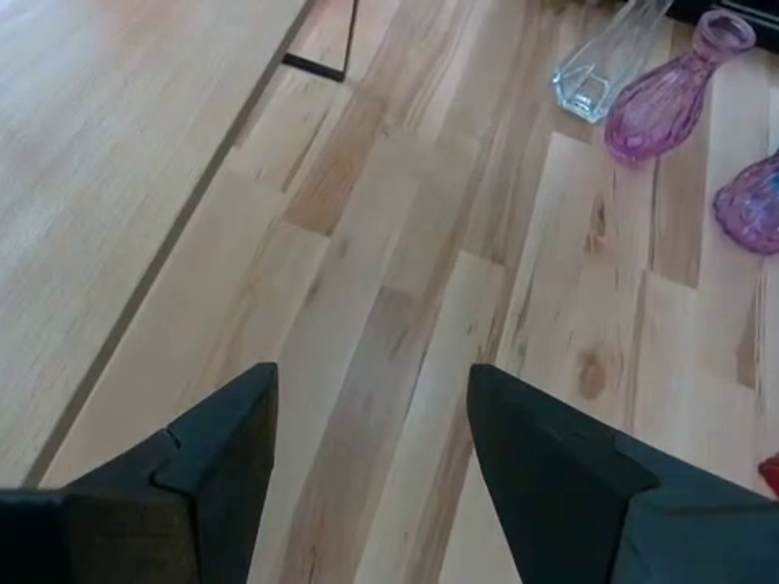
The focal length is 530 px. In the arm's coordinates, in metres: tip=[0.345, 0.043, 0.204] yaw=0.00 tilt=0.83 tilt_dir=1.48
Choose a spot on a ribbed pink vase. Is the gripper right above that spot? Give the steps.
Ribbed pink vase: at (656, 112)
Where the gripper would land: (318, 503)
Offset right in the image ≈ 0.252 m
Offset up in the image ≈ 0.273 m
Image right, in the arm's axes = (cos(yaw), sin(yaw)) = (cos(0.00), sin(0.00)) = (1.000, 0.000)
Image up, in the arm's axes = (-sin(yaw), cos(yaw)) = (0.000, 1.000)
Move = offset right × image right + offset up × image up = 0.252 × (1.000, 0.000) + 0.273 × (0.000, 1.000) = (0.252, 0.273) m
New position = tip + move = (0.345, 0.043) + (0.252, 0.273) = (0.597, 0.316) m
Distance to move = √(0.252² + 0.273²) = 0.372 m
Lined up (within 0.02 m)? 0.372 ≥ 0.02, so no
